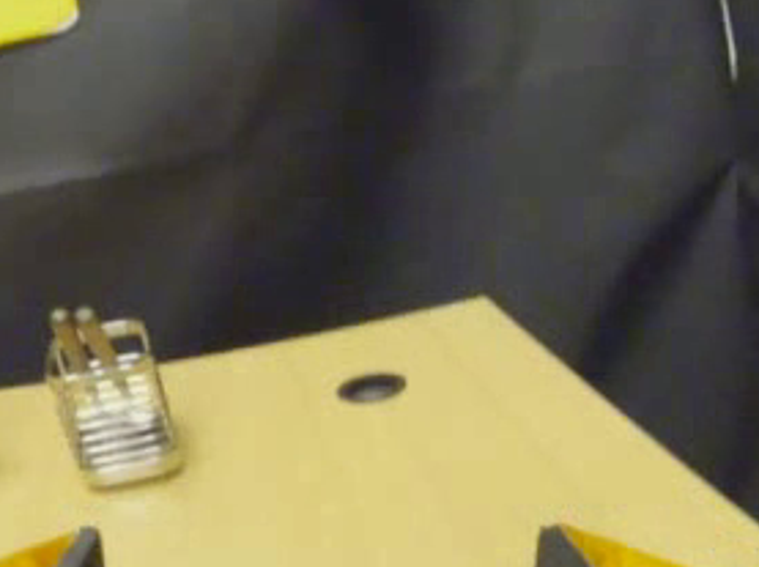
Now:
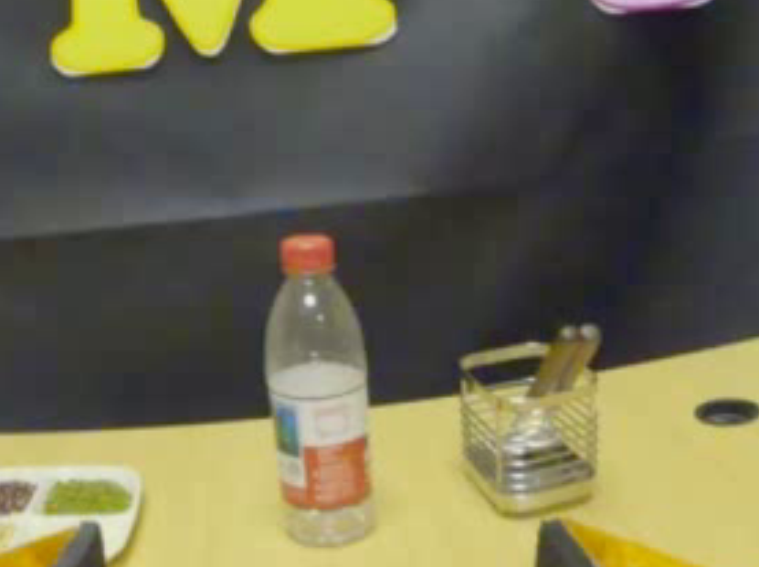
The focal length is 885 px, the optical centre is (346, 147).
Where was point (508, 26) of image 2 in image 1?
[187, 0]
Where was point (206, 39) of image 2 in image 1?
out of view
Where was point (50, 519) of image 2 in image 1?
out of view
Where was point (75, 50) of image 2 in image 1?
out of view
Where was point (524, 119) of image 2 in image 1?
[212, 91]
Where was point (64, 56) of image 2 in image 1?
out of view
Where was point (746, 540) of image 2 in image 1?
[280, 536]
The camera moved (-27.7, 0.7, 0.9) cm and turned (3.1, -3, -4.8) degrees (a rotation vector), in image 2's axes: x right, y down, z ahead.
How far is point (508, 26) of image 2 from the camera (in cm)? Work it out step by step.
In image 1: (187, 0)
Lens distortion: too large to triangulate
Depth ≈ 91.3 cm
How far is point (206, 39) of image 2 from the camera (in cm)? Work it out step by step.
In image 1: out of view, so can't triangulate
Depth ≈ 87.8 cm
